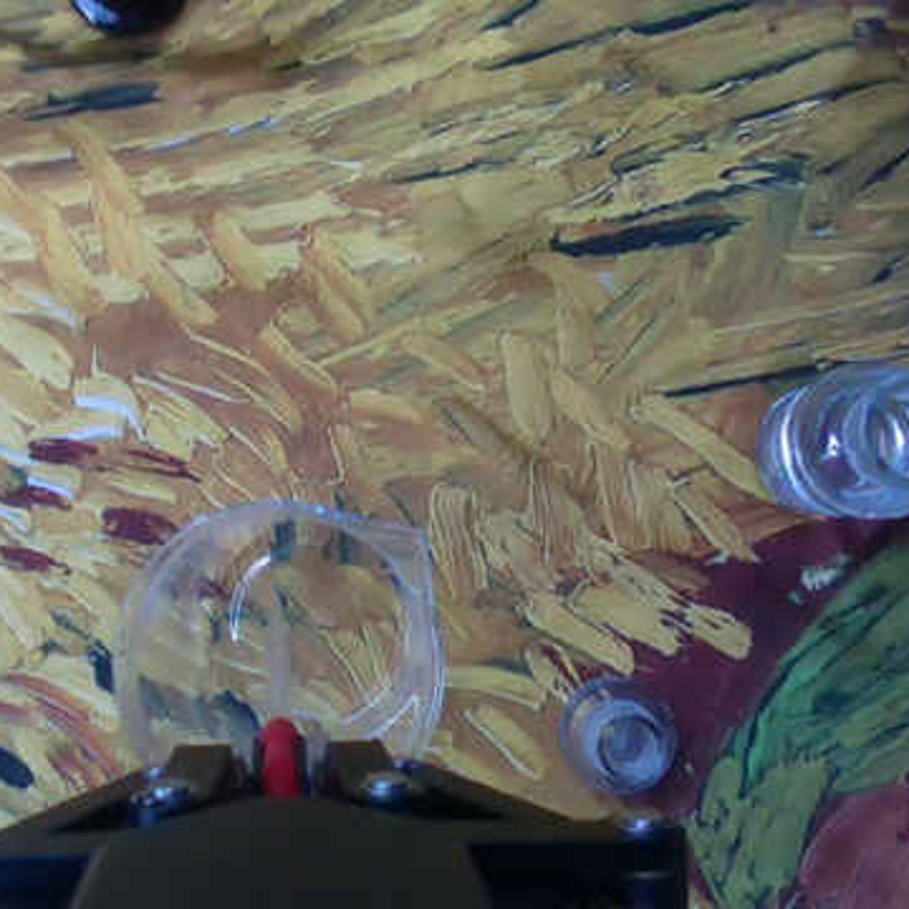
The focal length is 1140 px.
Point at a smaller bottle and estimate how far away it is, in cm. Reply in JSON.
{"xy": [872, 445], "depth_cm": 32.6}
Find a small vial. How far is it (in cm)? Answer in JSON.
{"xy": [619, 733], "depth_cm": 38.4}
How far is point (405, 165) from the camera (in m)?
0.406
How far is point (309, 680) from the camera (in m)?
0.396
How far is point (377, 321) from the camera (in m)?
0.403
